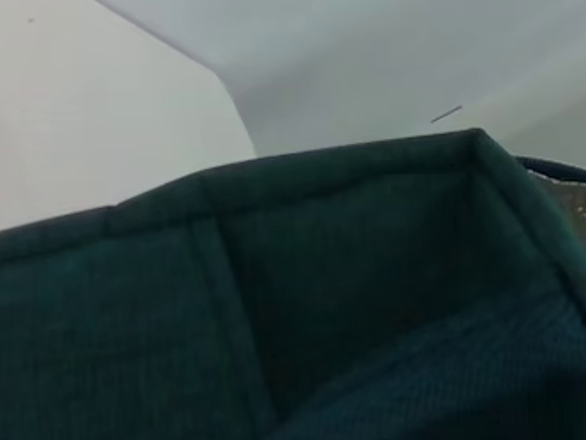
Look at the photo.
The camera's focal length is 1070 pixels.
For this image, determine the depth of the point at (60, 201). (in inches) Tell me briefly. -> From the viewpoint of this photo, the point at (60, 201) is 19.8 in away.
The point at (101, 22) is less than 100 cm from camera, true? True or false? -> True
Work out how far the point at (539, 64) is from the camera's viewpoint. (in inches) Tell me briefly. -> Looking through the camera, the point at (539, 64) is about 46.8 in away.
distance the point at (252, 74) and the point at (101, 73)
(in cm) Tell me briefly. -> Taking depth into account, the point at (252, 74) and the point at (101, 73) are 27.7 cm apart.
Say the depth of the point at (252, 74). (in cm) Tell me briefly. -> From the lens, the point at (252, 74) is about 88.1 cm away.
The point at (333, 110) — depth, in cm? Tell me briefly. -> The distance from the camera to the point at (333, 110) is 105.3 cm.
